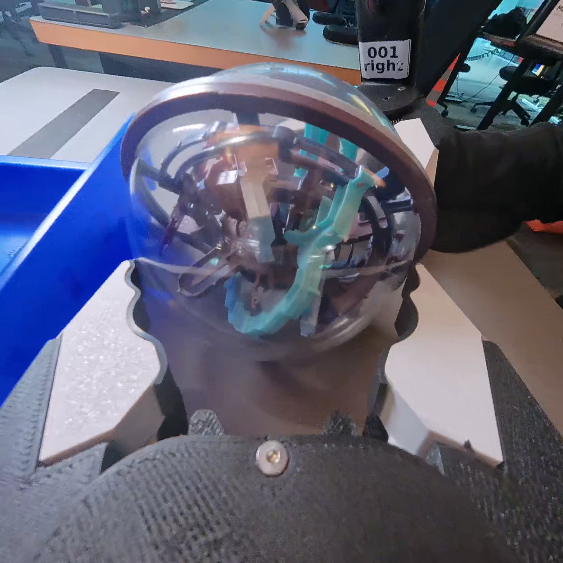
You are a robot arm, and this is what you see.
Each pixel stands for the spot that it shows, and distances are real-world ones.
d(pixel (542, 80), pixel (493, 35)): 741 millimeters
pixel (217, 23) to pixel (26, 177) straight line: 787 millimeters
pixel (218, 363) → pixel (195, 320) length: 71 millimeters
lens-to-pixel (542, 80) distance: 2682 millimeters
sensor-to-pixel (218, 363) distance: 187 millimeters
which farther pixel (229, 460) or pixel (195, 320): pixel (195, 320)
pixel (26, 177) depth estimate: 226 millimeters
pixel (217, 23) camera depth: 708 millimeters
